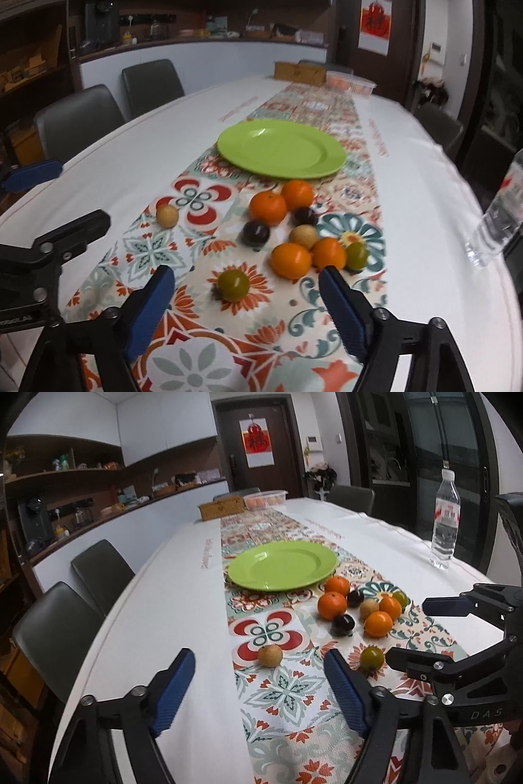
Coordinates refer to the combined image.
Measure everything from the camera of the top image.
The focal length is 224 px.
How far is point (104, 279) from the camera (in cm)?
18.1
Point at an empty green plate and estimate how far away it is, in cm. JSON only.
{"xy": [281, 148], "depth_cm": 37.5}
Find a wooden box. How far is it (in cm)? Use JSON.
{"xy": [300, 71], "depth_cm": 93.1}
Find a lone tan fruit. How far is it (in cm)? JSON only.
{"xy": [166, 215], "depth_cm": 22.7}
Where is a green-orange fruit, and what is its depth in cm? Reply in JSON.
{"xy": [232, 284], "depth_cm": 16.7}
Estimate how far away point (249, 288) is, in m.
0.19
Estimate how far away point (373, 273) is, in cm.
19.4
